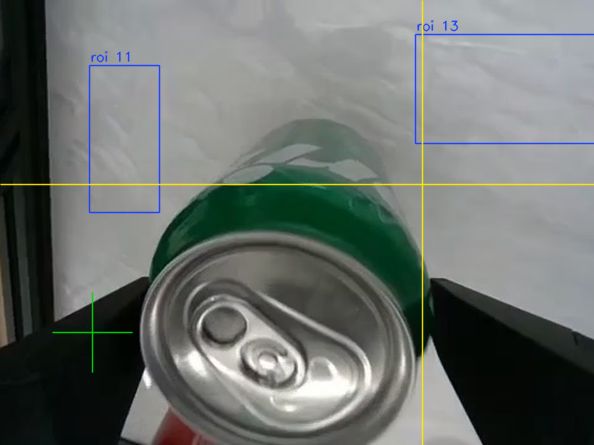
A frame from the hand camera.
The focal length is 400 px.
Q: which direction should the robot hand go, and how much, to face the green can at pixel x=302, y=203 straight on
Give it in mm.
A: Right 2 mm, up 32 mm.
